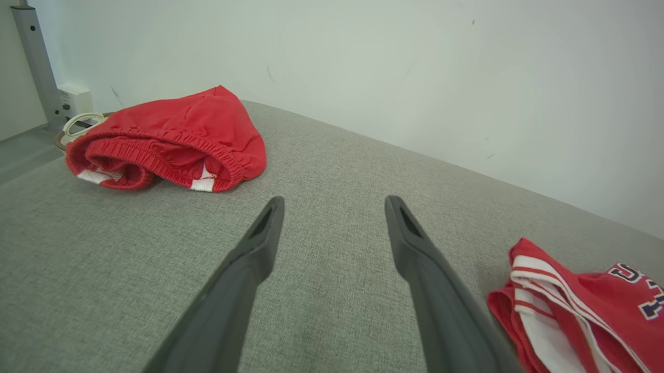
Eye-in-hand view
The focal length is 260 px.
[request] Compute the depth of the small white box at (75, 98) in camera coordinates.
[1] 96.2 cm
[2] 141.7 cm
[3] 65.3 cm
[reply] [3] 65.3 cm
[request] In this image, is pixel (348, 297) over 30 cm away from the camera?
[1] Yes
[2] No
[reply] [2] No
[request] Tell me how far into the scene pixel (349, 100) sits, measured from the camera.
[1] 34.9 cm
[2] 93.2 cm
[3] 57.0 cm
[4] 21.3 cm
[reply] [3] 57.0 cm
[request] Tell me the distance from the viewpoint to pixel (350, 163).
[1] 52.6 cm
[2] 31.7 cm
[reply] [2] 31.7 cm
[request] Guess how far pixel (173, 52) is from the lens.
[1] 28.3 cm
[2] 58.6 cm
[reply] [2] 58.6 cm
